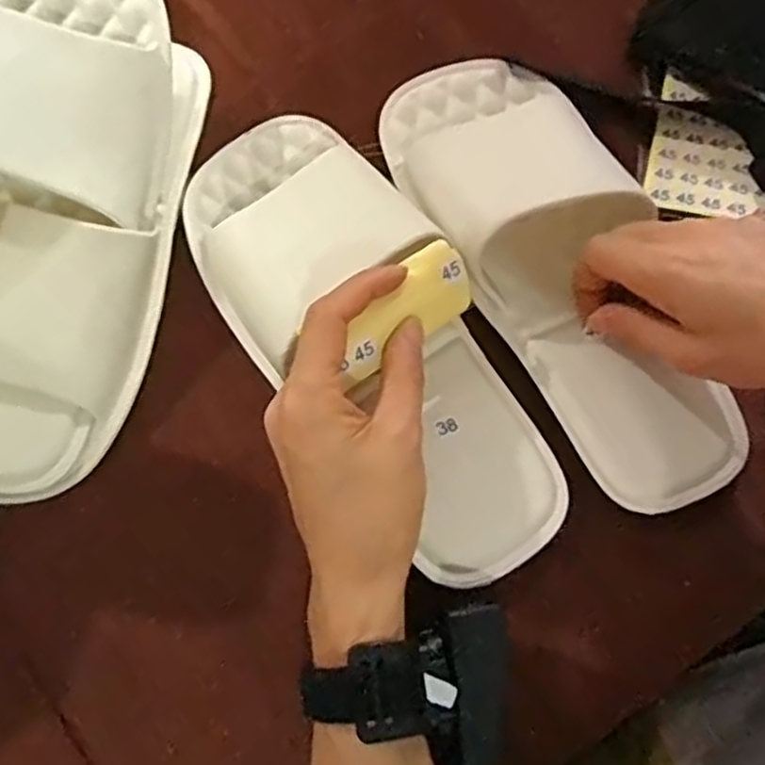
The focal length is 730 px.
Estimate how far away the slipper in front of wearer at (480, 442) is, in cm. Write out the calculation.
Endpoints: (227, 144), (546, 545)
Real span ≈ 25.4 cm
Span in pixels = √((546 - 227)² + (545 - 144)²) = 512 px
Distance = focal length · real span / span in pixels = 730 · 25.4 / 512 = 36.2 cm
